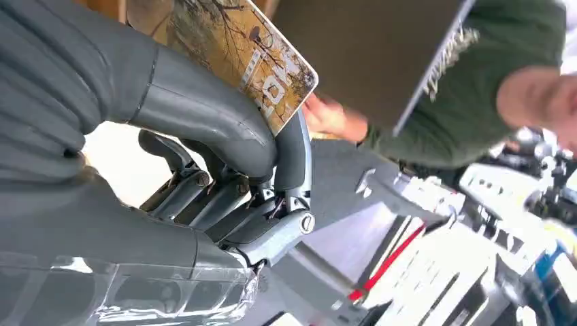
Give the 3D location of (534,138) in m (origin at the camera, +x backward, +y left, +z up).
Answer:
(-1.597, -1.347, 0.150)

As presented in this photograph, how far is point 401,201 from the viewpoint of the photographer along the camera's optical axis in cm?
331.9

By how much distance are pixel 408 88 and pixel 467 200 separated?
192.3 cm

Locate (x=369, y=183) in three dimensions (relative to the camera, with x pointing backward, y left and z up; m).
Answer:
(-3.490, -0.958, -0.210)

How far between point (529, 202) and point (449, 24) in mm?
1972

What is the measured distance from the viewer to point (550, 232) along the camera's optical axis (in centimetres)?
157.3

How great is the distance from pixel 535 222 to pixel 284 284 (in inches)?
56.36

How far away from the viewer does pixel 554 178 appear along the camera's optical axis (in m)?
1.681

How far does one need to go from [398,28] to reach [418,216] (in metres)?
3.402

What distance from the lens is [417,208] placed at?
3.251 metres

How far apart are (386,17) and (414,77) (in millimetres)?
50

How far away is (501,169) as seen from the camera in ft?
5.547

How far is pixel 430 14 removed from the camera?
19.7 centimetres

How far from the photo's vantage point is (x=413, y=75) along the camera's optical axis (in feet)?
0.699

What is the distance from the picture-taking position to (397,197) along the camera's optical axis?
3337 mm

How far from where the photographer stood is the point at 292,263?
155.1 centimetres

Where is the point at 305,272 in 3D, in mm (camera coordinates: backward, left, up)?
(-1507, -83, -552)
